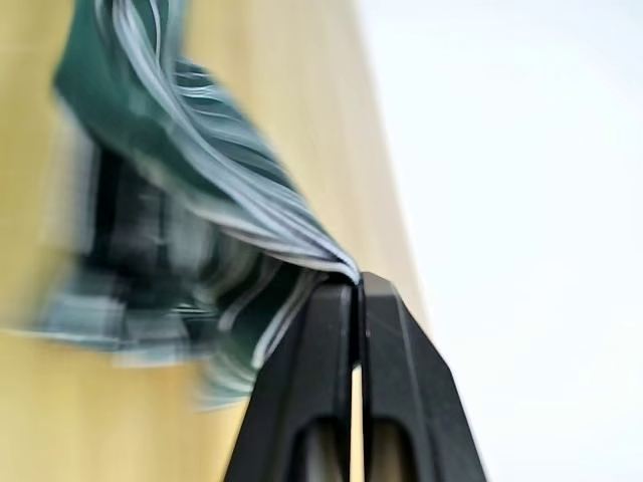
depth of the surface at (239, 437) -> Roughly 0.053m
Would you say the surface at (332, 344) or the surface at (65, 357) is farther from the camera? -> The surface at (65, 357)
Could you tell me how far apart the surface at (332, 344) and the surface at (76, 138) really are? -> Roughly 0.217m
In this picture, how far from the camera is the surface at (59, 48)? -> Roughly 0.184m
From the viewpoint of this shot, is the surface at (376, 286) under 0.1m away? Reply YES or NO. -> YES
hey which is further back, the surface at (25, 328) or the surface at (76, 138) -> The surface at (76, 138)
